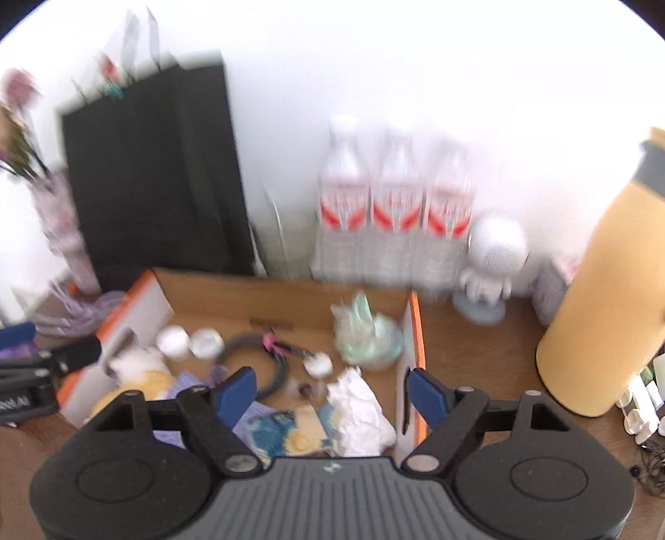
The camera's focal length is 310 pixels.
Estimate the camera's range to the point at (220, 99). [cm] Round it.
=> Roughly 29cm.
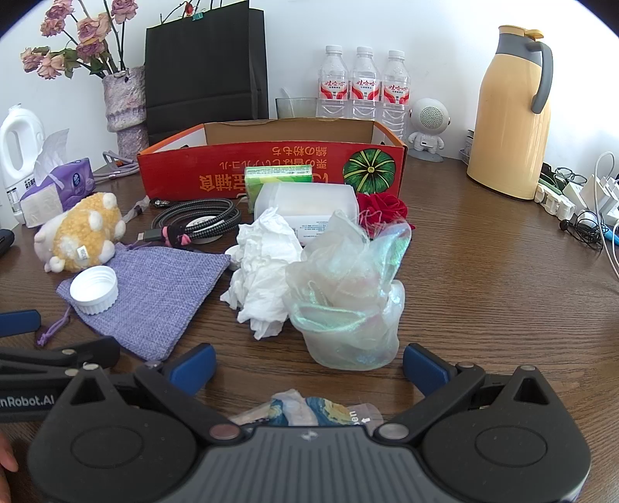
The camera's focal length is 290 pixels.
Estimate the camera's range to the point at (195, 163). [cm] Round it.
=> Roughly 30cm.
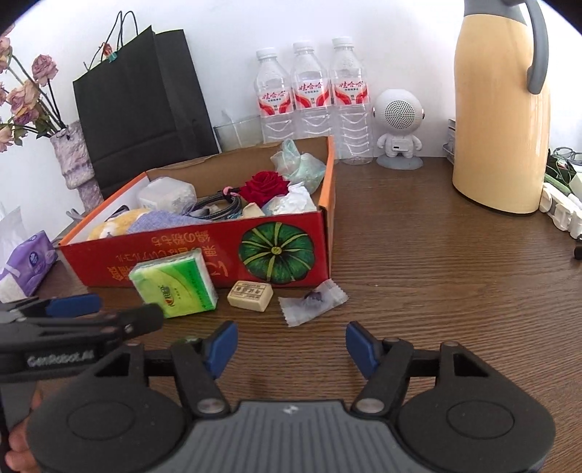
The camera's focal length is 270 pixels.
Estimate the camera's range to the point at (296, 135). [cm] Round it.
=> Roughly 42cm.
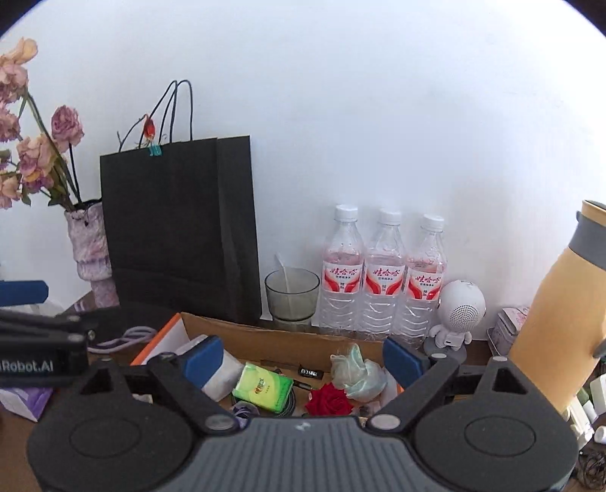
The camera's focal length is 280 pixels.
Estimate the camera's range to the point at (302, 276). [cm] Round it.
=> Roughly 46cm.
